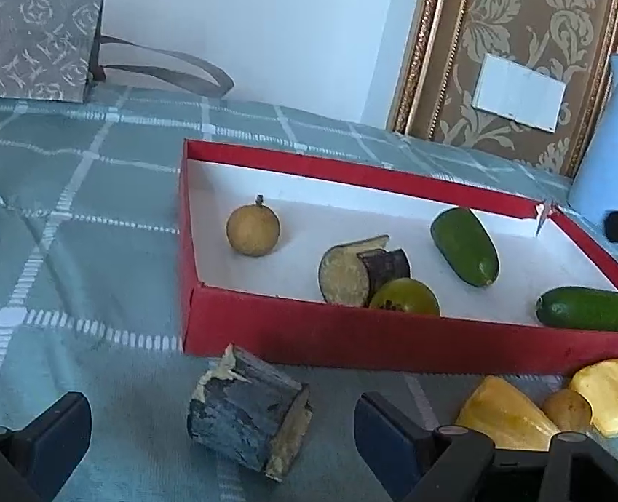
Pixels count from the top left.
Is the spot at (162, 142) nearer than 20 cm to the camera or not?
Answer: no
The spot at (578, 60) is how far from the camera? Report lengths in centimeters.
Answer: 81.5 cm
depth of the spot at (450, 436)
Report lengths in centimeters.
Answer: 10.1 cm
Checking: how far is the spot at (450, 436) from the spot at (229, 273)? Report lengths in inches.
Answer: 7.6 in
